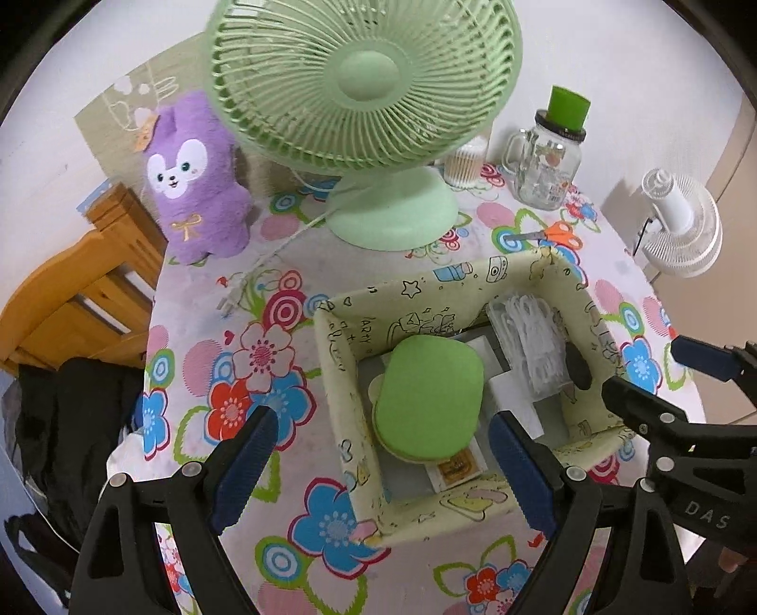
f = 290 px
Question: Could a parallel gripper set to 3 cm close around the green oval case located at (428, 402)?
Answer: no

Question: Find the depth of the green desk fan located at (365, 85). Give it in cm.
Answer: 12.2 cm or so.

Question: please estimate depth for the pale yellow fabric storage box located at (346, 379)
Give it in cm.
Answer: I'd say 17.4 cm.

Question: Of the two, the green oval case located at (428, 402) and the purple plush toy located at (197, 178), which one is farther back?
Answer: Farther: the purple plush toy

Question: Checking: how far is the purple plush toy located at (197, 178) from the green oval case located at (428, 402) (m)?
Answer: The distance is about 0.327 m.

